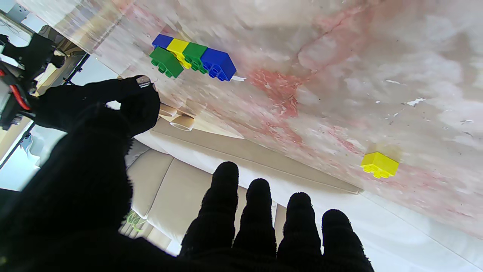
Input: I'm wondering whether the blue brick at (215, 59) is less wide than 8.5 cm. Answer yes or no.
Output: yes
Input: Check which of the green brick at (165, 61) and the blue brick at (215, 59) is farther from the camera.
Output: the green brick
